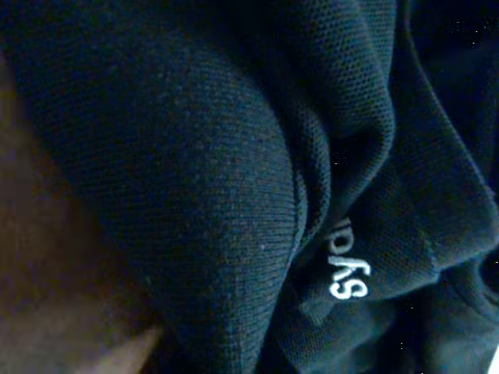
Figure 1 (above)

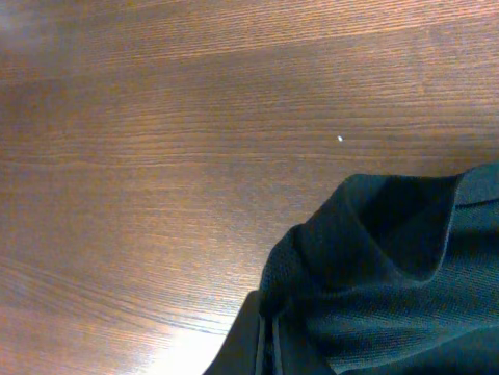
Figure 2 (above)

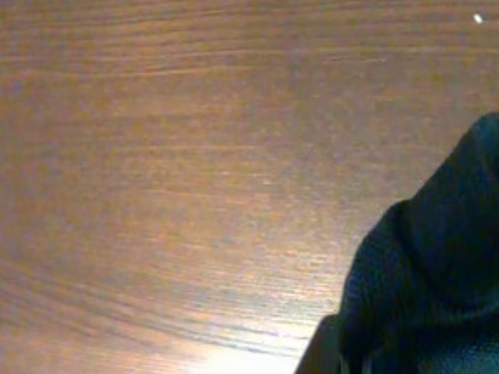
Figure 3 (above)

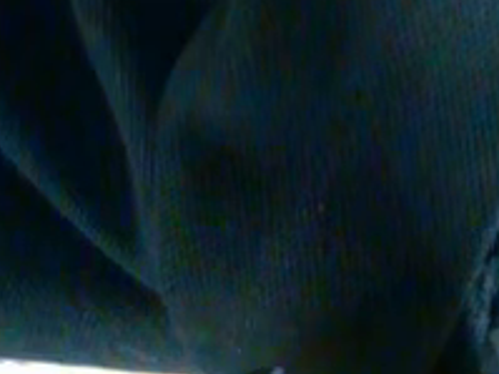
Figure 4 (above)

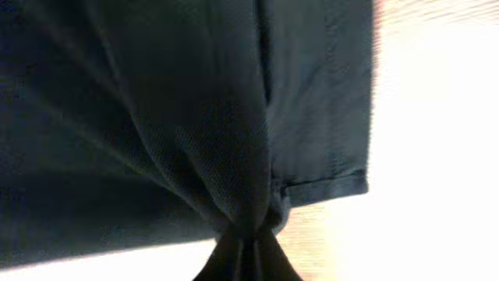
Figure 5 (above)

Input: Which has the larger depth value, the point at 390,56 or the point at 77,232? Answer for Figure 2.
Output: point at 77,232
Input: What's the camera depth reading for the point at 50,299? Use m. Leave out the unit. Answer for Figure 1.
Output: 0.08
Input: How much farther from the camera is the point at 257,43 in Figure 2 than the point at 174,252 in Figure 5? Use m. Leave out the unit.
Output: 0.13
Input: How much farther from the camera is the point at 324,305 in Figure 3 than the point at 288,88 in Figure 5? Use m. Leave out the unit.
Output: 0.20
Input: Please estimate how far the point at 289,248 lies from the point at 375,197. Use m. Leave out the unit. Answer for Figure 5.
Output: 0.06
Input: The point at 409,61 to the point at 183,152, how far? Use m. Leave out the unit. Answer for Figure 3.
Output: 0.15
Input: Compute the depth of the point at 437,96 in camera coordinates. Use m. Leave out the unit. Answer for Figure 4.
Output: 0.09
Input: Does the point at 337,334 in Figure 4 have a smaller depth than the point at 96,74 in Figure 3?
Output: Yes.
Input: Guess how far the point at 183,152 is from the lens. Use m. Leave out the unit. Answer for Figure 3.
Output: 0.35
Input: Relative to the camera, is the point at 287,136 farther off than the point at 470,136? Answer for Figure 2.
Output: Yes.
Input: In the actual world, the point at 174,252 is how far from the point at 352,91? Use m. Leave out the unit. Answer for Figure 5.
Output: 0.16
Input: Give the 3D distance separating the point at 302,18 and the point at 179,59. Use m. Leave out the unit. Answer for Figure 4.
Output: 0.02
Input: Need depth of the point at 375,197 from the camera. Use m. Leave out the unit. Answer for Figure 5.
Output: 0.14
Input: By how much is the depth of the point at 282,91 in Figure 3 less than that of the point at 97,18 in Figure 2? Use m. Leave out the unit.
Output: 0.08
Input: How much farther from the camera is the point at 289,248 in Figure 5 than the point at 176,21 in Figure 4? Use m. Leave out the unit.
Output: 0.06
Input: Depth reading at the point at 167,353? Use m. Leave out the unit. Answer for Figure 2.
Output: 0.35
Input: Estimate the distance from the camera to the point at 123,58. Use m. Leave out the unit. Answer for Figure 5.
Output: 0.12
